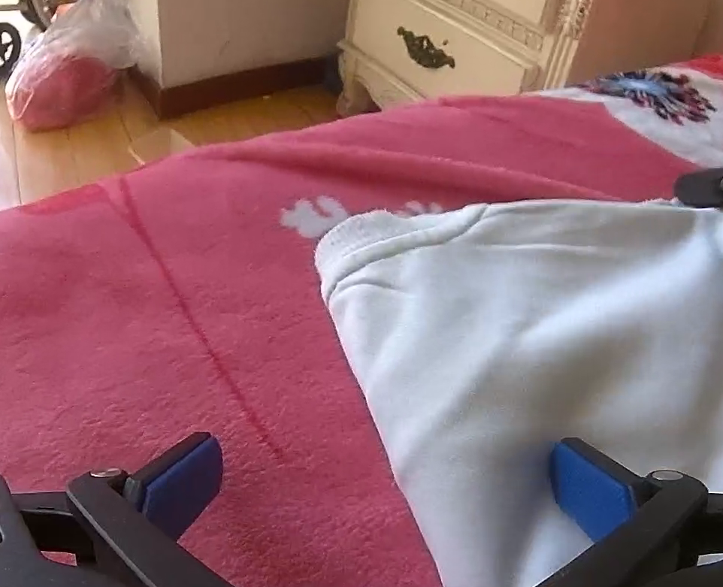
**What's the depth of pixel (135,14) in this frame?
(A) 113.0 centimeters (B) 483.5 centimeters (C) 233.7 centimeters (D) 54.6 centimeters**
(A)

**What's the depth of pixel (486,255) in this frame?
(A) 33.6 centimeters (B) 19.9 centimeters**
(B)

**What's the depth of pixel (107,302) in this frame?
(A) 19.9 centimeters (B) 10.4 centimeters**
(A)

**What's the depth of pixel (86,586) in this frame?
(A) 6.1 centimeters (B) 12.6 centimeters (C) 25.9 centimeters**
(A)

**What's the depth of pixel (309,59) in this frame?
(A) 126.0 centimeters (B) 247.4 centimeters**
(A)

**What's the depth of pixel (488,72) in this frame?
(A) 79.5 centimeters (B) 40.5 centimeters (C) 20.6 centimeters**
(A)

